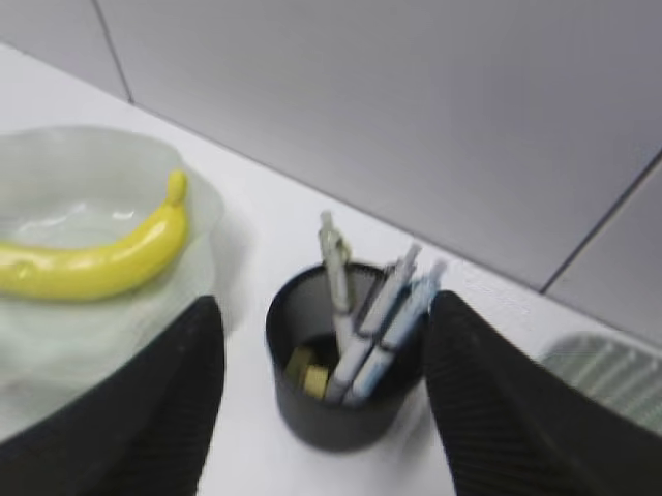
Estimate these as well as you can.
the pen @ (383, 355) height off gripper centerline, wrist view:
3.4 inches down
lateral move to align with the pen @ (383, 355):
1.1 inches right
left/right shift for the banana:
5.4 inches left
